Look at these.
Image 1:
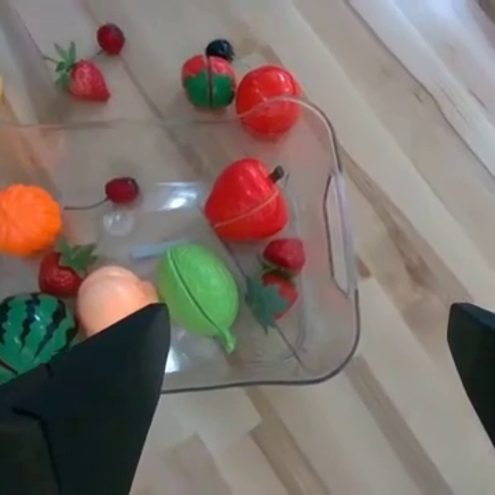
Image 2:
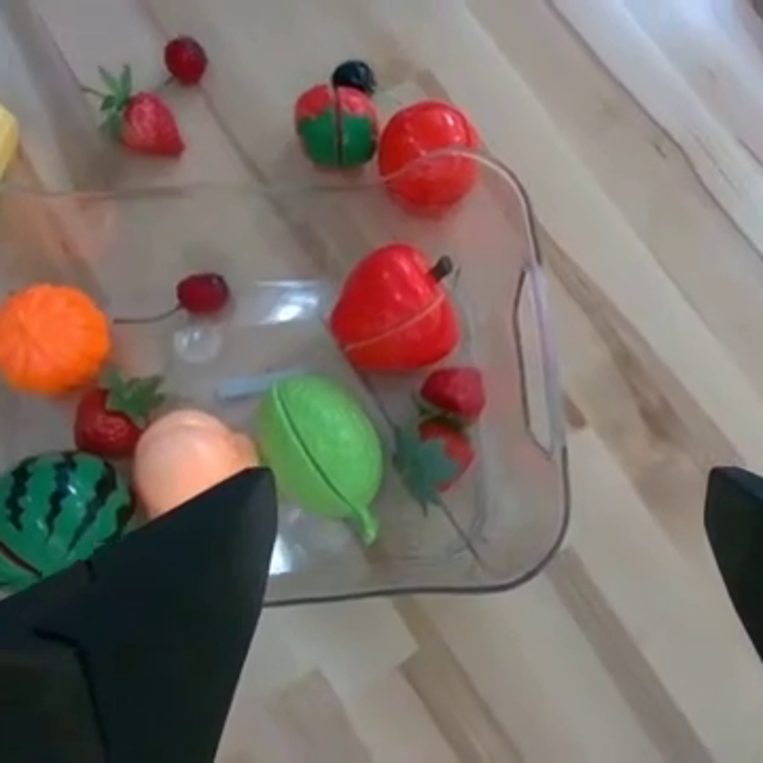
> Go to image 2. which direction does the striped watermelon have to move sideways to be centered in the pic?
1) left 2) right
2) right
